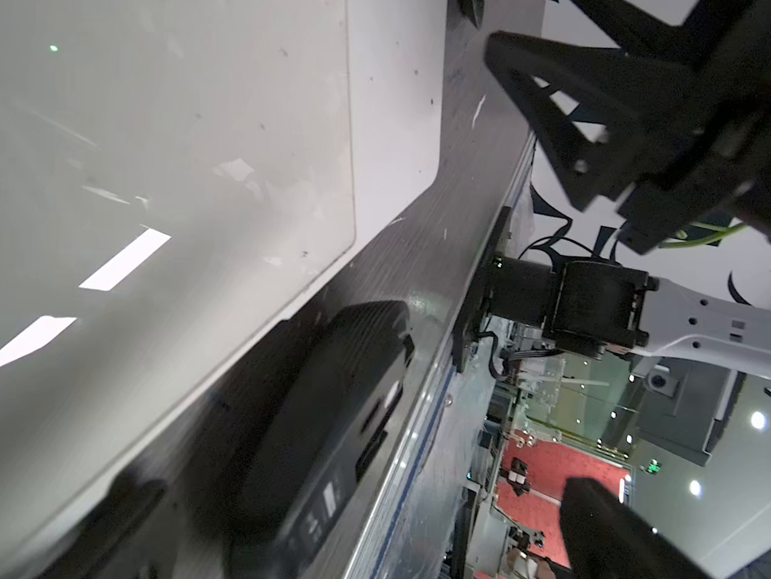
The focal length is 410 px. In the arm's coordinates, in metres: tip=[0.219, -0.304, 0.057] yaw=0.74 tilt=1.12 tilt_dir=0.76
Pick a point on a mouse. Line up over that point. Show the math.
Mouse: at (316, 445)
Going straight down, the gripper lands at: (220, 436)
Offset right in the picture ≈ 0.014 m
Offset up in the picture ≈ -0.006 m
Picture right, in the arm's axes = (cos(yaw), sin(yaw)) = (cos(0.74), sin(0.74)) = (0.738, 0.674)
Picture up, in the arm's axes = (-sin(yaw), cos(yaw)) = (-0.674, 0.738)
Move = offset right × picture right + offset up × picture up = 0.014 × (0.738, 0.674) + (-0.006) × (-0.674, 0.738) = (0.014, 0.005) m
New position = tip + move = (0.219, -0.304) + (0.014, 0.005) = (0.233, -0.299) m
Length of the move = √(0.014² + 0.005²) = 0.015 m
Lined up before the move (within 0.02 m)? 0.015 < 0.02, so yes
